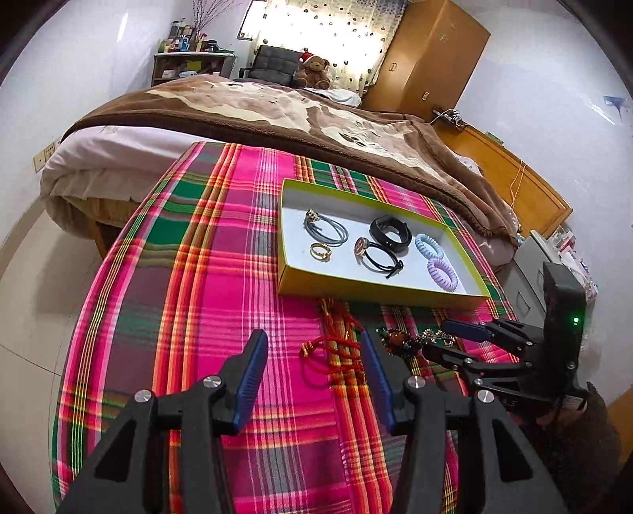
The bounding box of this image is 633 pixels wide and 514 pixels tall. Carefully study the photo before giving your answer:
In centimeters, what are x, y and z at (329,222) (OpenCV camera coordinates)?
(2.1, -6.2, 29.6)

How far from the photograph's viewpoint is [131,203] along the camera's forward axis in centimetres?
43.8

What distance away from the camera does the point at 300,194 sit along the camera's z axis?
0.964 feet

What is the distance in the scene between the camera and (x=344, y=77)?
1942 millimetres

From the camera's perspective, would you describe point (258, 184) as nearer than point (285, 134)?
Yes

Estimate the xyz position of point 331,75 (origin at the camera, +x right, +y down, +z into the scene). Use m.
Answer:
(0.194, -2.040, 1.912)

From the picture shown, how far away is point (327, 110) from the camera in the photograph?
1.266 meters

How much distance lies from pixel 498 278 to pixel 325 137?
954 mm

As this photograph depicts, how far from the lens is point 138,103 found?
1.363 feet

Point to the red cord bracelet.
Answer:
(330,356)

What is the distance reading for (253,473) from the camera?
0.107 metres

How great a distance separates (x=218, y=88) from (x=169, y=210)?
1151 mm

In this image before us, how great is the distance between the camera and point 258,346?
104 millimetres

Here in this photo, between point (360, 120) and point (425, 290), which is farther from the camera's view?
point (360, 120)

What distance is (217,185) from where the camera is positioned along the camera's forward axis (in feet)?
0.922

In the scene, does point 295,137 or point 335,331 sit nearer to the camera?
point 335,331

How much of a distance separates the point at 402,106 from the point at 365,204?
1.934m

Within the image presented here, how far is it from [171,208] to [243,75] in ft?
7.601
